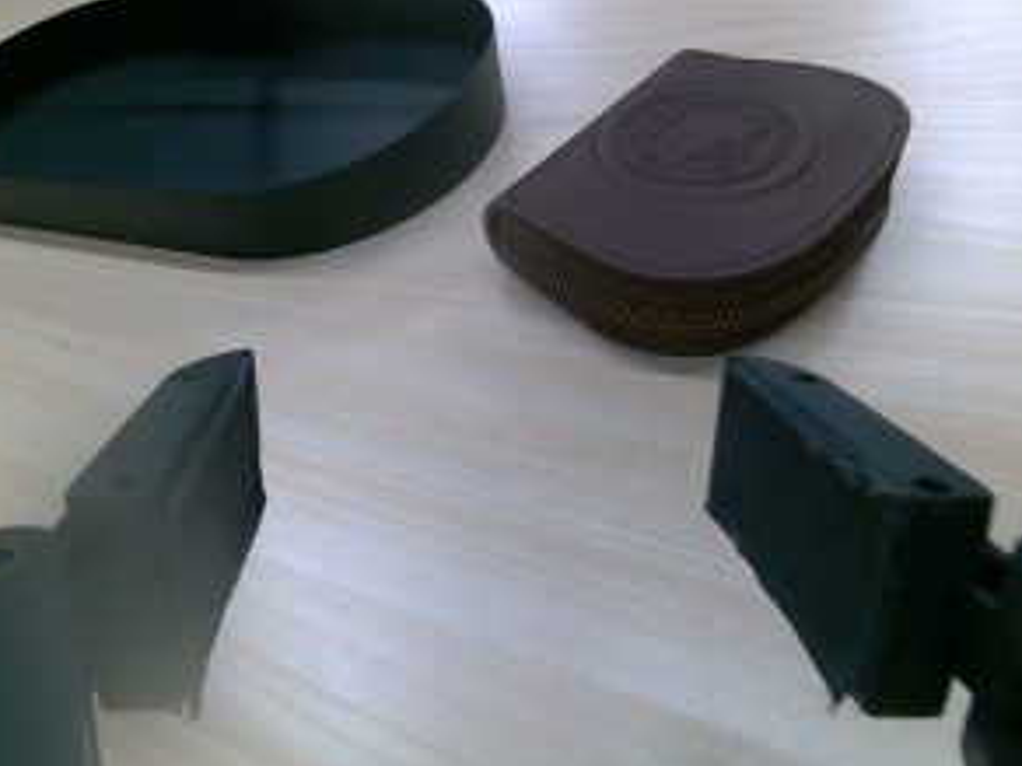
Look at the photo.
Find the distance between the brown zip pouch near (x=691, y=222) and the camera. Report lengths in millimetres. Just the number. 191
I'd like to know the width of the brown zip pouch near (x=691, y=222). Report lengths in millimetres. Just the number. 107
